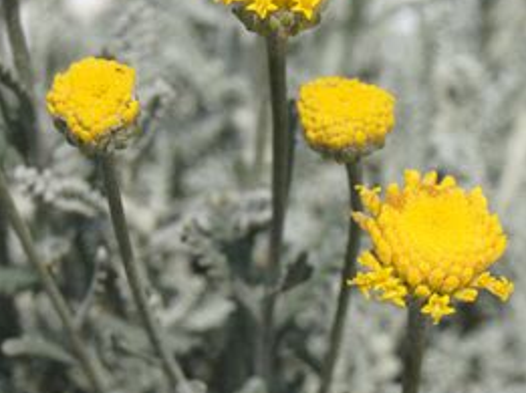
The flower disc floret at pixel (430, 244) has a width of 1.7 centimeters.
Measured point to point, the flower disc floret at pixel (430, 244) and the plant stem at pixel (275, 186) are 2.5 centimeters apart.
